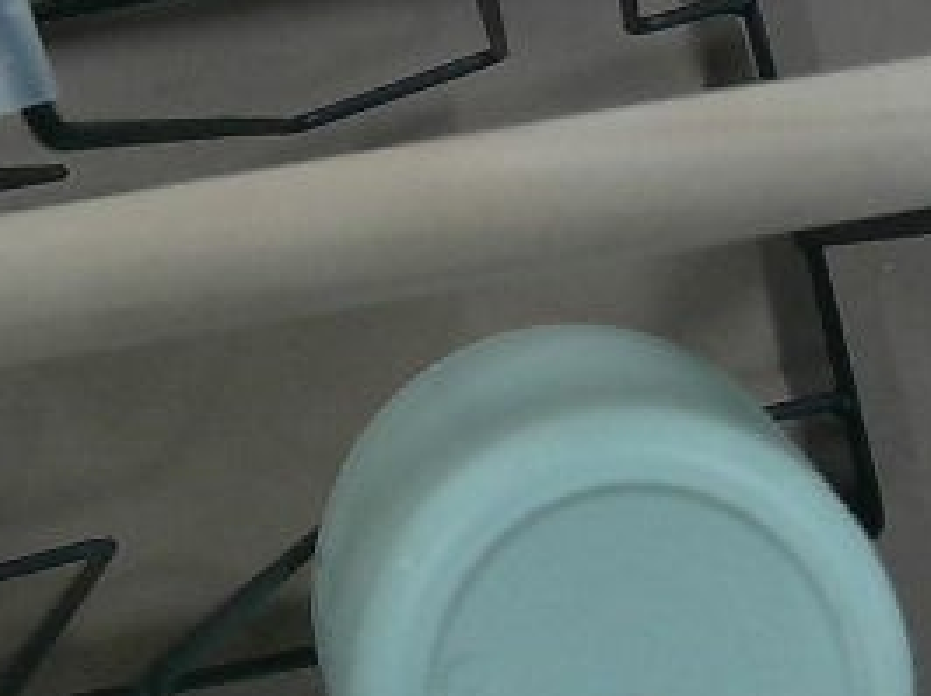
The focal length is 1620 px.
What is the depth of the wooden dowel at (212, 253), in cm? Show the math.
Real size ≈ 1.2 cm
Edges: (201, 185), (225, 326)
Size in the image = √((225 - 201)² + (326 - 185)²) = 143 px
Depth = focal length · real size / size in the image = 1620 · 1.2 / 143 = 13.6 cm
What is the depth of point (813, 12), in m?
0.325
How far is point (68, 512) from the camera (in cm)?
31.2
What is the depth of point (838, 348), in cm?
31.4
